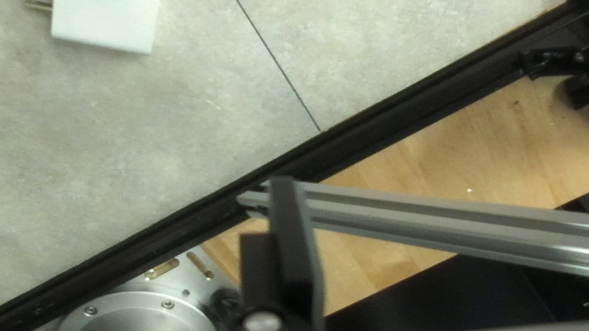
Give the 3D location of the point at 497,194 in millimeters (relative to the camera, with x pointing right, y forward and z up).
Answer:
(139, 455, -20)

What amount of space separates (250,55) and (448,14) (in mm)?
114

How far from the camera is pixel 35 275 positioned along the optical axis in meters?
0.440

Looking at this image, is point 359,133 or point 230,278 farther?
point 230,278

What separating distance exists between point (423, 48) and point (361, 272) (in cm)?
17.5

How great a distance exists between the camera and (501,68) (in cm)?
38.1

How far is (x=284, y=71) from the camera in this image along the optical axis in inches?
15.06

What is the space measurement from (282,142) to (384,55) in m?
0.081

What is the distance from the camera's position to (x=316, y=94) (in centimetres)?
39.3

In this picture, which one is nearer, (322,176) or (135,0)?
(135,0)

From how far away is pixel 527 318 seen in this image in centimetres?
56.3

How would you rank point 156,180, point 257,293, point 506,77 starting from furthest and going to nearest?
point 156,180 → point 506,77 → point 257,293

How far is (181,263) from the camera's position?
17.82 inches

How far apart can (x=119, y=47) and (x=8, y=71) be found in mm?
74

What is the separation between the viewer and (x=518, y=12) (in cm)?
38.3

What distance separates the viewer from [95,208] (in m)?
0.417

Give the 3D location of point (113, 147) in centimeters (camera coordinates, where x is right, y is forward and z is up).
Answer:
(-11.2, 39.5, 1.1)

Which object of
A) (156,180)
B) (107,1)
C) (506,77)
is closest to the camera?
(107,1)

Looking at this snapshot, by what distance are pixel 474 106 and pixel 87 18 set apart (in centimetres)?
23.8

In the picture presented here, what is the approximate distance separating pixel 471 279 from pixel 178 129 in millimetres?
310

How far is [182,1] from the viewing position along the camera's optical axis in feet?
1.156

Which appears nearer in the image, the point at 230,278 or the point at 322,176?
the point at 322,176

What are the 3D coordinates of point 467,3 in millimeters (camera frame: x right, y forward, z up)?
(97, 376, 91)
